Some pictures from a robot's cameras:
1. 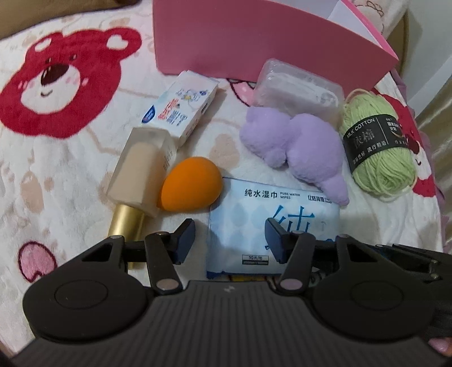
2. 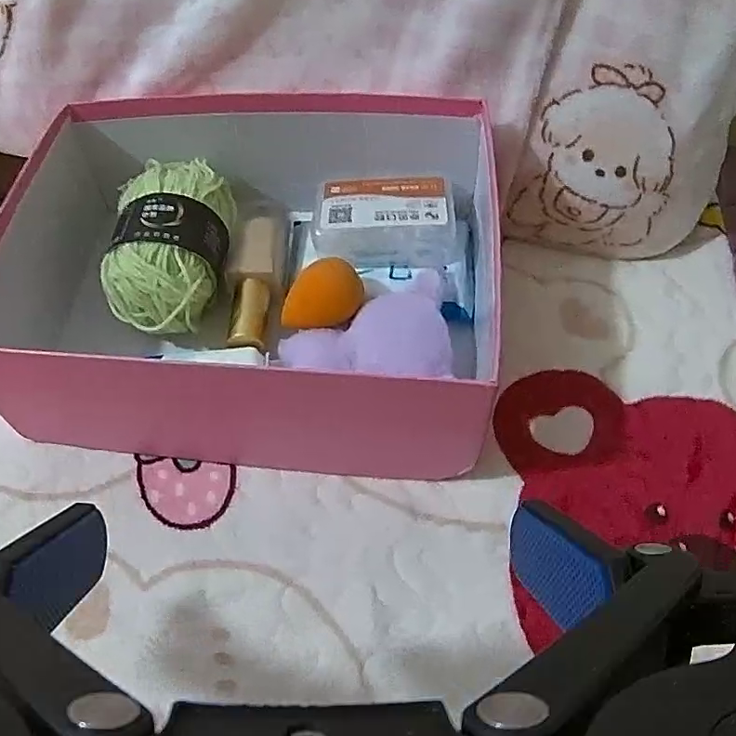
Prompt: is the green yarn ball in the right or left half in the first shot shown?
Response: Right

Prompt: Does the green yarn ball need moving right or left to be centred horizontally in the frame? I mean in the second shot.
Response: Right

